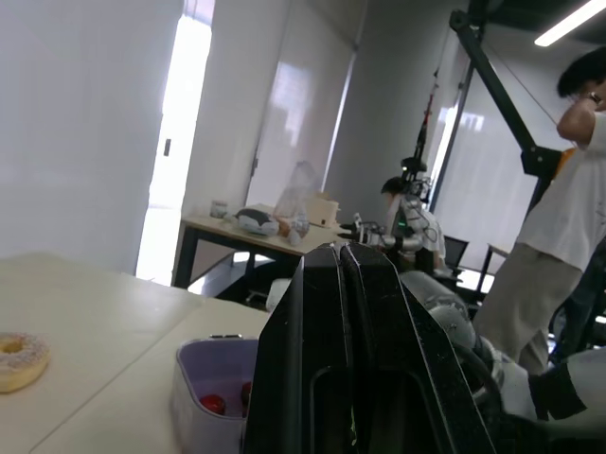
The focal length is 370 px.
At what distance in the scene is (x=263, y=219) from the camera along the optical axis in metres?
1.52

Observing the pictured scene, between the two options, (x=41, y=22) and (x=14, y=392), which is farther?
(x=41, y=22)

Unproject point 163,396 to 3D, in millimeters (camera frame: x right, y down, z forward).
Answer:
(-166, 203, 438)

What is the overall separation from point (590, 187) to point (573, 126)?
0.19 metres

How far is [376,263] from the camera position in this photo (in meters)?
0.08

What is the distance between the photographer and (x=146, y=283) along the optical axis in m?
0.77

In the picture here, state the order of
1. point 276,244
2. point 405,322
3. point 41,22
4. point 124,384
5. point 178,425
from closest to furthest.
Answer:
1. point 405,322
2. point 178,425
3. point 124,384
4. point 41,22
5. point 276,244

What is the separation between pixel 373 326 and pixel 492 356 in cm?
27.1

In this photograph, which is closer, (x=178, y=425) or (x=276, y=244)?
(x=178, y=425)

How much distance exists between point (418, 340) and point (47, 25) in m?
1.04

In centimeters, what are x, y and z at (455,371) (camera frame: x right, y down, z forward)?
(2.4, 2.3, 5.9)

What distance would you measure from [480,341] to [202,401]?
298mm

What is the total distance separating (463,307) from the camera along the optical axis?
269mm

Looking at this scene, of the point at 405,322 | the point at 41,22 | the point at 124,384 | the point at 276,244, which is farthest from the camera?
the point at 276,244

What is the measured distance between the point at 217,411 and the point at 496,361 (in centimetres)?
28.8

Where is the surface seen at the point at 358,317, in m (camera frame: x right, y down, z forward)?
(0.010, 0.016, 0.066)

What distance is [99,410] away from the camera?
0.40 meters

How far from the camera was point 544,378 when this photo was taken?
0.32 metres

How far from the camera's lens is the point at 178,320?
2.104 feet

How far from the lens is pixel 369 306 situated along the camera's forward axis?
6.6cm

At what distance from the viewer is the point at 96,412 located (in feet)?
1.29

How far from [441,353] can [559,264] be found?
128.7 cm

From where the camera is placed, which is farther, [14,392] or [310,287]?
[14,392]
